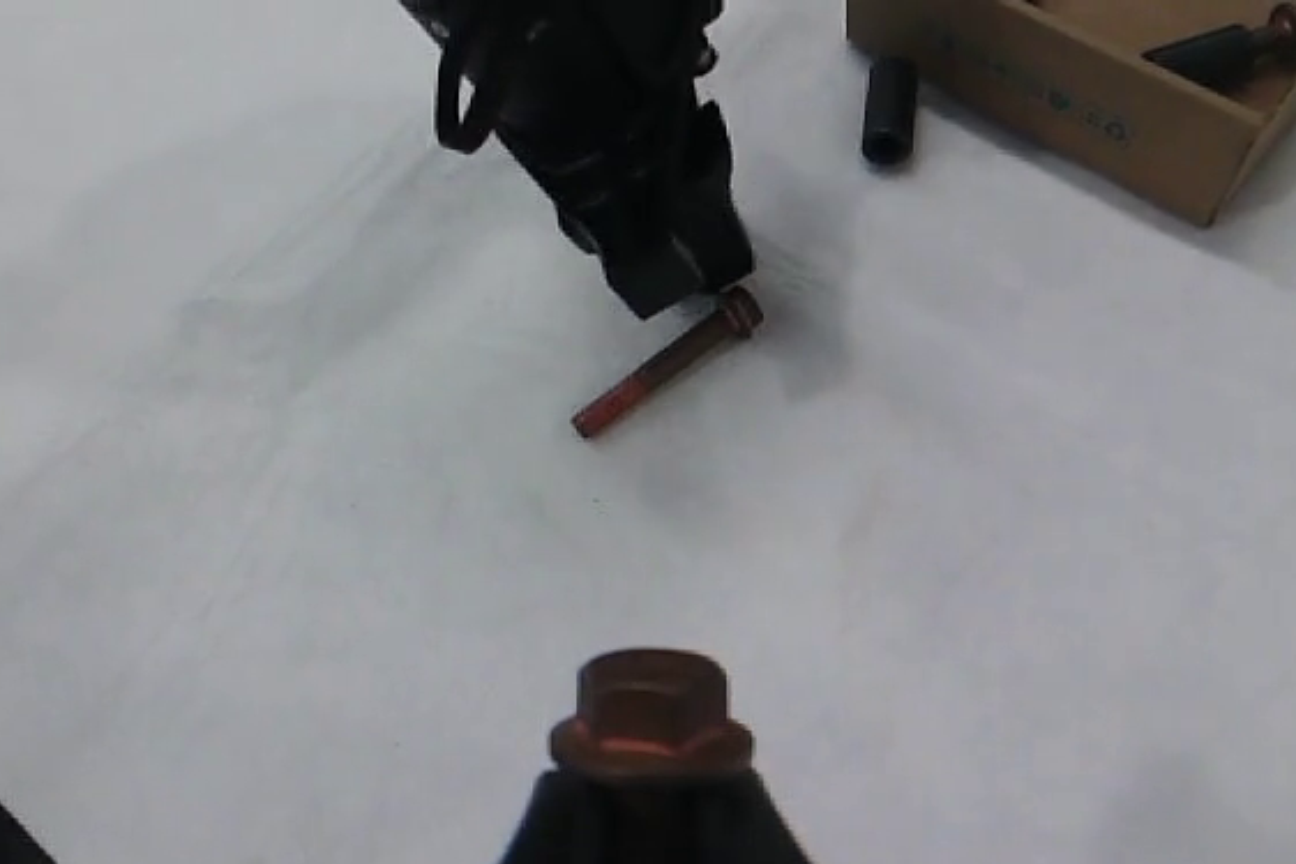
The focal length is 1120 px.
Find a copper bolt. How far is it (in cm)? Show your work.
Pixel: (736, 316)
Edge pixels: (585, 437), (755, 300)
Size in the image = sqrt((755 - 585)^2 + (437 - 300)^2) = 218 px
Real size ≈ 7.5 cm
Depth = focal length * real size / size in the image = 1120 * 7.5 / 218 = 38.5 cm
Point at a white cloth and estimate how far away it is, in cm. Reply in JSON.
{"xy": [266, 554], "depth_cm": 37.7}
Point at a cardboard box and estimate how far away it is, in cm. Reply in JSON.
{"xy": [1055, 70], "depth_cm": 37.0}
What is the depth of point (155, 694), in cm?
36.3
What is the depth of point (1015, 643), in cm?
33.9
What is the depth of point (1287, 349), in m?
0.36
